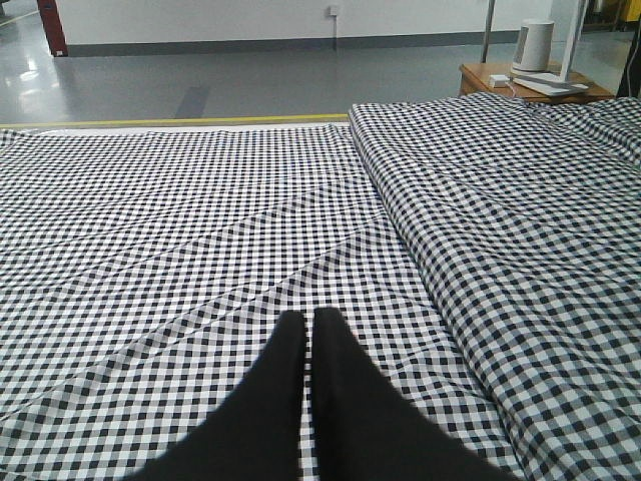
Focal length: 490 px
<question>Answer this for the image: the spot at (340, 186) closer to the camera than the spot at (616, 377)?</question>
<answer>Nope</answer>
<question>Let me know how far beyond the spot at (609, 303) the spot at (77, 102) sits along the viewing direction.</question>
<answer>Approximately 295.6cm</answer>
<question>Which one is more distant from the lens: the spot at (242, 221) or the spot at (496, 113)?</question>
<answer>The spot at (496, 113)</answer>
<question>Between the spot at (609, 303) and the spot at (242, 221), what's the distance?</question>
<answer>Approximately 64.8cm</answer>
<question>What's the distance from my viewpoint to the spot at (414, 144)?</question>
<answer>Approximately 116.1cm</answer>
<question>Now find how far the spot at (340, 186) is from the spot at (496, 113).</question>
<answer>Approximately 46.3cm</answer>
